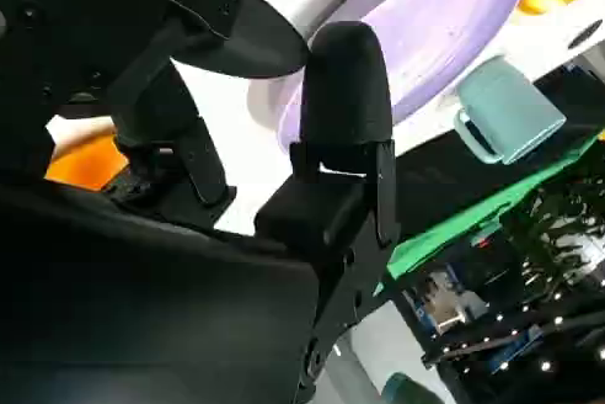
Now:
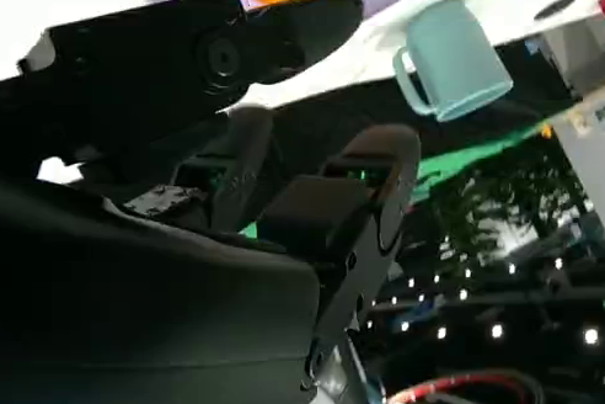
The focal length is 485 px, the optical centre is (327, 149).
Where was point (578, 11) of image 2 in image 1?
out of view
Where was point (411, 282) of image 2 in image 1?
[499, 317]
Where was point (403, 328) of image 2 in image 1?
[503, 367]
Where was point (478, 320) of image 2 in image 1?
[583, 346]
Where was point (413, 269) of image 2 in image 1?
[499, 303]
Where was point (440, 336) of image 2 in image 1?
[545, 370]
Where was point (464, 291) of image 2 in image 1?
[558, 316]
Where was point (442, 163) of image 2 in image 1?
[510, 194]
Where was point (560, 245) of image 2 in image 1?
out of view
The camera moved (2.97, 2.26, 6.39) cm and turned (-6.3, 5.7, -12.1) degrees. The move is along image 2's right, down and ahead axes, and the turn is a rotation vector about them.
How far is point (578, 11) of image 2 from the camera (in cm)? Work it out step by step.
In image 1: out of view, so can't triangulate
Depth ≈ 69.4 cm
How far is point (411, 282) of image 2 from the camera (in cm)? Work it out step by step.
In image 1: (499, 317)
Lens distortion: small
Corrected for the turn = (499, 317) rotated by (6.3, -5.7, 12.1) degrees = (411, 281)
Shift in y = 281 − 282 = -1 px, too small to triangulate
Depth ≈ 452.6 cm
